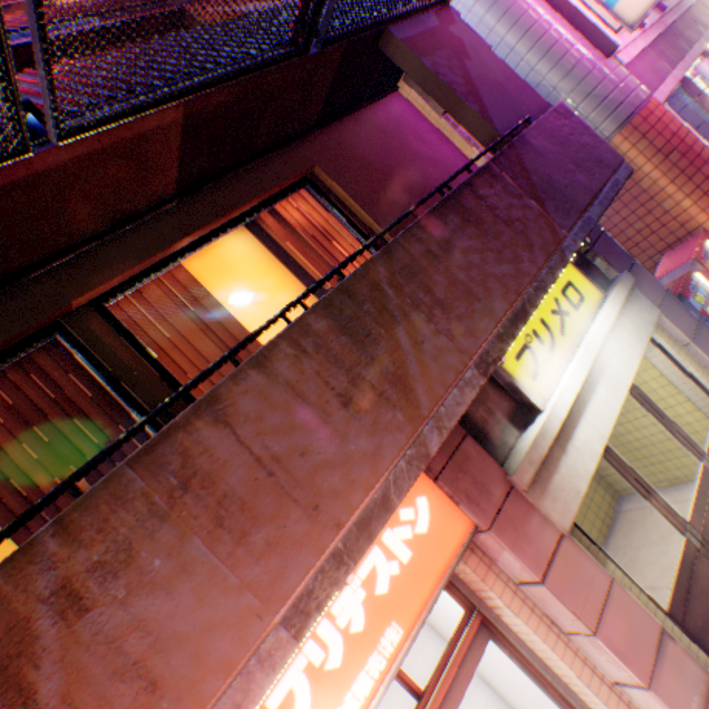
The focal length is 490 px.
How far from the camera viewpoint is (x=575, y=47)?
8.59 metres

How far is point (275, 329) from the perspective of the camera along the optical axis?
5302mm

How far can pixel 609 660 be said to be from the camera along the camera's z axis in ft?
13.8

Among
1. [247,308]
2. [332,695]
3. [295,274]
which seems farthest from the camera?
[295,274]

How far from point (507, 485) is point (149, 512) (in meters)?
3.00

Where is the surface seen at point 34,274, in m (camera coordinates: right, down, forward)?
(-2.51, -0.66, 3.99)

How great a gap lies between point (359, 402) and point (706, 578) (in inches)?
175

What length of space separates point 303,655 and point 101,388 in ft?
8.37

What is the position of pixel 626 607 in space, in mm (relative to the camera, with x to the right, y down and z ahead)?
(2327, 2134, 4319)

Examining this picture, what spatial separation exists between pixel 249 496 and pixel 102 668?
865 millimetres

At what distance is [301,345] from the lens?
311 centimetres

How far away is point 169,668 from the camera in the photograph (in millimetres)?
2299

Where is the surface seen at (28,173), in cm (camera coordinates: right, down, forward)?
(-208, -117, 319)

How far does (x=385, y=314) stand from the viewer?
3436 mm

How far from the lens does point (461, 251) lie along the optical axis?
396 centimetres

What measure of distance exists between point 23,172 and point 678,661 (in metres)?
6.23

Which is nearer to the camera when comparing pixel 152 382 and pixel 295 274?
pixel 152 382

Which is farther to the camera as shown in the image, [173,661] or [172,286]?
[172,286]

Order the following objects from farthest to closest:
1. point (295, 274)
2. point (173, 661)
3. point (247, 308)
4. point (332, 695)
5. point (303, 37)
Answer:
1. point (295, 274)
2. point (247, 308)
3. point (303, 37)
4. point (332, 695)
5. point (173, 661)

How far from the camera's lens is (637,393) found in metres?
5.70

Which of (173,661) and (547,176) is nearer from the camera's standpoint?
(173,661)

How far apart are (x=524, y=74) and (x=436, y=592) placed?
364 inches

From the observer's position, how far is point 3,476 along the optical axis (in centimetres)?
378
